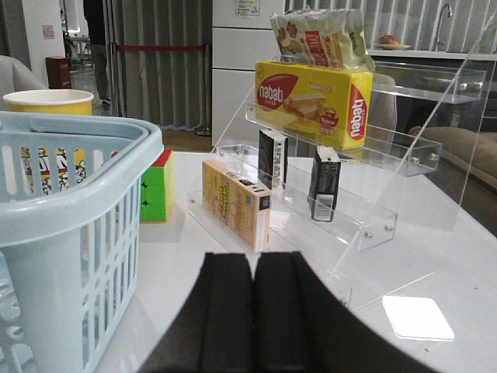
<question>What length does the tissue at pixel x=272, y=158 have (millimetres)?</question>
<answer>roughly 80 millimetres</answer>
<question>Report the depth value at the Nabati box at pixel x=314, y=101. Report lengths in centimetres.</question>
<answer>roughly 48.4 centimetres</answer>
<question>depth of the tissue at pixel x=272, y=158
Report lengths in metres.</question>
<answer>roughly 0.500 metres</answer>
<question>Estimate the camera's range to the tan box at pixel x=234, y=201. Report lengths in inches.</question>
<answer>roughly 20.5 inches</answer>
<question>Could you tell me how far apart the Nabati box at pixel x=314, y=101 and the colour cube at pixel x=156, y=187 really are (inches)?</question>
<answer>roughly 10.0 inches</answer>
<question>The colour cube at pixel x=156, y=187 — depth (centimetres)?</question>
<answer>roughly 55.6 centimetres</answer>
